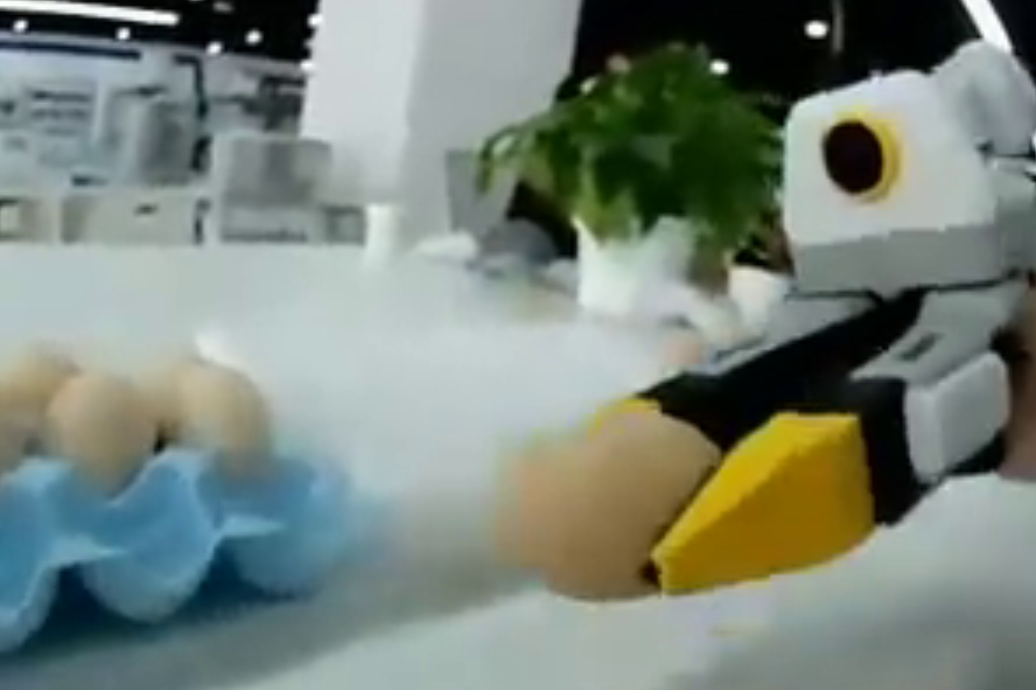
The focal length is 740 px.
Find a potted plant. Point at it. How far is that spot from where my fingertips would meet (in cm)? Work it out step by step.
Where the fingertips would meet: at (500, 654), depth ≈ 12.4 cm
Potted plant: at (656, 155), depth ≈ 78.8 cm
Forward = object depth − fingertip depth = 78.8 − 12.4 = 66.4 cm
Right of the fingertips ≈ 15.9 cm
Down from the fingertips ≈ -28.4 cm
Total distance = √(forward² + right² + down²) = √(66.4² + 15.9² + (-28.4)²) = 73.9 cm
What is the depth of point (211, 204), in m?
2.864
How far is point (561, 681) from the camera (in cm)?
19.8
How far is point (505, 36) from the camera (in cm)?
356.1
